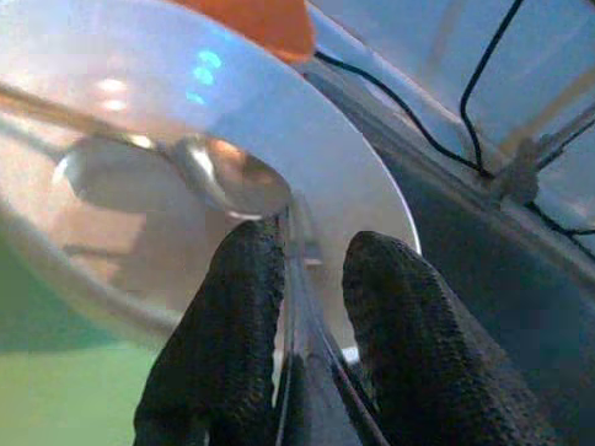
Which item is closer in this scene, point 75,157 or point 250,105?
point 75,157

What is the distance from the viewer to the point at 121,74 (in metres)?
0.180

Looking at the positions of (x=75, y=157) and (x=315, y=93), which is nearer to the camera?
(x=75, y=157)

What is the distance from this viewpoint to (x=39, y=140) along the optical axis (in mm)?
159

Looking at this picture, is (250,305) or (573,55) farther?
(573,55)

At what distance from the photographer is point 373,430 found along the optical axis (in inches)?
2.49

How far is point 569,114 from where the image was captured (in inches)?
20.55

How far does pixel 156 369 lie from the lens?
6.4 centimetres

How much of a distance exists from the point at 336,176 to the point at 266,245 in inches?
4.86

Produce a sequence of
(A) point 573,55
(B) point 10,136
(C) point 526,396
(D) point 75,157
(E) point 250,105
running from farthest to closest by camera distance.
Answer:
(A) point 573,55 > (E) point 250,105 > (D) point 75,157 > (B) point 10,136 > (C) point 526,396

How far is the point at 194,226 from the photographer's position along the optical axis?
0.184 m

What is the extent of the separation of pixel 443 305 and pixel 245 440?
3.3cm

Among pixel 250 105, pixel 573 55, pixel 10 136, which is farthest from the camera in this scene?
pixel 573 55

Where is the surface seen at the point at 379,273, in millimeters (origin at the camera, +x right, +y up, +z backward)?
(13, -8, -83)

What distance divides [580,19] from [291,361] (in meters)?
0.510

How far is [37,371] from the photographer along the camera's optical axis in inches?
5.47

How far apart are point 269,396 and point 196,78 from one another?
160mm

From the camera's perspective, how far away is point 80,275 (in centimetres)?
10.7

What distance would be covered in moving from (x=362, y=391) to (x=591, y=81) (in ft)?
1.759

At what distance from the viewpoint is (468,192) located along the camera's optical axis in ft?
1.744

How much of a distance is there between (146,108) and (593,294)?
0.572 metres

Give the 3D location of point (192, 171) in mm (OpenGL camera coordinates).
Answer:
(-41, 20, -191)

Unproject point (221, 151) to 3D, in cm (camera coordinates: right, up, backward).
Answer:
(-3.1, 2.9, -19.9)
